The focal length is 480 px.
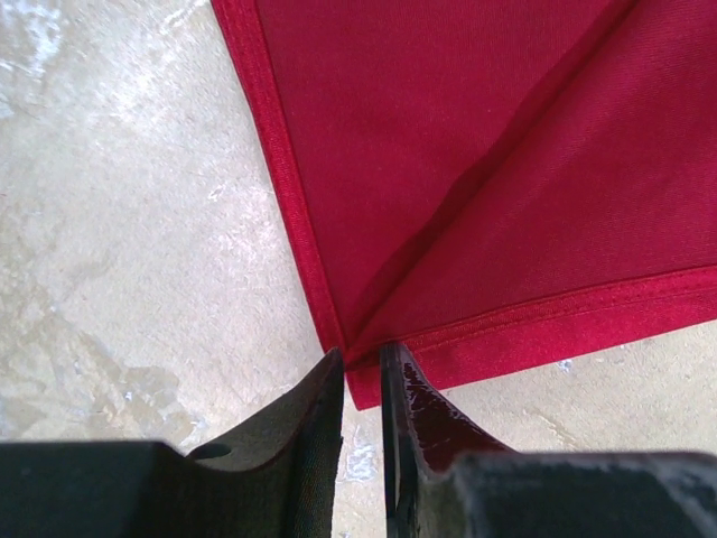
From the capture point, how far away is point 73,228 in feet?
0.500

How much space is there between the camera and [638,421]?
183mm

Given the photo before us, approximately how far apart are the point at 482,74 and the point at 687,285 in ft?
0.329

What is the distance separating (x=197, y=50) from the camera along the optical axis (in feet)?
0.436

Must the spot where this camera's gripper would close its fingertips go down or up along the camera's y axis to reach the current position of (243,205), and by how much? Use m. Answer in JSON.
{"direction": "up", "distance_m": 0.046}

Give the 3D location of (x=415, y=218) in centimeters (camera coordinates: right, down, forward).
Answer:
(1.8, -1.6, 15.0)

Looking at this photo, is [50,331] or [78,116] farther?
[50,331]

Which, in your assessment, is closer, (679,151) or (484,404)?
(679,151)

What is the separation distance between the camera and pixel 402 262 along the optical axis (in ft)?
0.507

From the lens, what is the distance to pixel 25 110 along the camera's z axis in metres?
0.139

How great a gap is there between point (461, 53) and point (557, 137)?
0.037 meters

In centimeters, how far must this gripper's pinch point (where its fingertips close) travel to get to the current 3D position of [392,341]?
1.4

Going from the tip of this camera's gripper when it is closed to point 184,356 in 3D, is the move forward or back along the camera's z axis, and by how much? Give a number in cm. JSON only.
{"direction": "forward", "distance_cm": 2.3}

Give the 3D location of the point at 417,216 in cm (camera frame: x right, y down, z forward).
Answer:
(1.9, -1.6, 14.9)

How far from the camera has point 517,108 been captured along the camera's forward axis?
13.7 centimetres

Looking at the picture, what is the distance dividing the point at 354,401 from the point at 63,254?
104 mm

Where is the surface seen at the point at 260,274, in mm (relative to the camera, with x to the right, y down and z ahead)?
(-31, 2, 158)

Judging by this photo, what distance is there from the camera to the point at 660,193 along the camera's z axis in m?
0.145

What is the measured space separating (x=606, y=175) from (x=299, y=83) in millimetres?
96

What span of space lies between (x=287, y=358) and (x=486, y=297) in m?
0.072

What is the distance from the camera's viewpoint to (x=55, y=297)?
0.162 m

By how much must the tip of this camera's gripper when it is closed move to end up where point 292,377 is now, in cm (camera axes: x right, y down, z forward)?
(-2.7, 1.2, 2.6)

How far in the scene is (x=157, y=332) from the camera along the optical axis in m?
0.167

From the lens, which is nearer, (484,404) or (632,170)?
(632,170)

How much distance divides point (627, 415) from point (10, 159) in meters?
0.228
